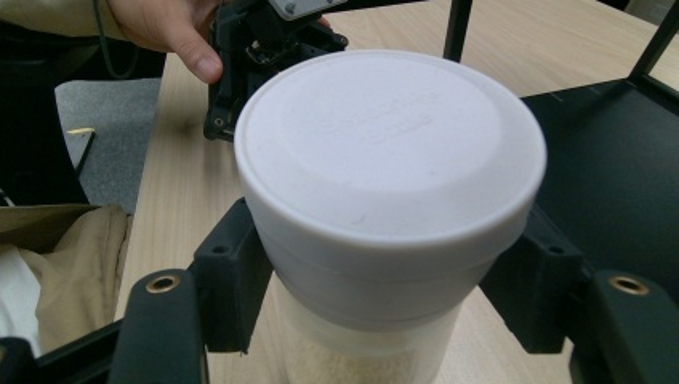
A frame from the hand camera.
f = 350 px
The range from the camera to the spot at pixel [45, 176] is 0.360 m.
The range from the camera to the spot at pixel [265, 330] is 0.190 m.
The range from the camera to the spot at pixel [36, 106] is 0.323 m.
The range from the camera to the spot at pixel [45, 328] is 0.229 m.
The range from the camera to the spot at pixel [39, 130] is 0.336 m.
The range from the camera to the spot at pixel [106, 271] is 0.276 m.
